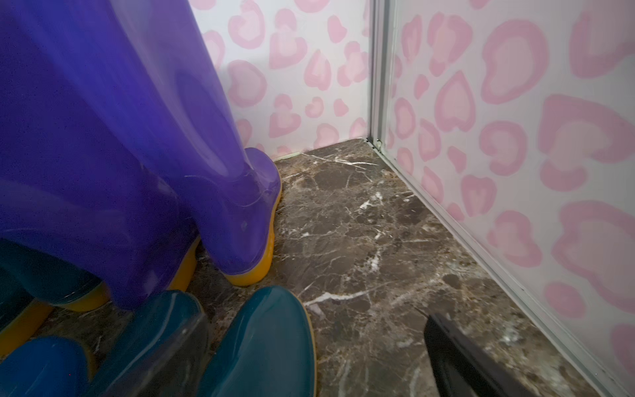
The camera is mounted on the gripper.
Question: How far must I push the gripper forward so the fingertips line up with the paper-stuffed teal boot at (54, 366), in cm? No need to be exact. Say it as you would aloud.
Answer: four centimetres

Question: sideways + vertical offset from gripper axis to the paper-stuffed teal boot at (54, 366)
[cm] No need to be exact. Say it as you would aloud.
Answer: left twenty-one centimetres / down eleven centimetres

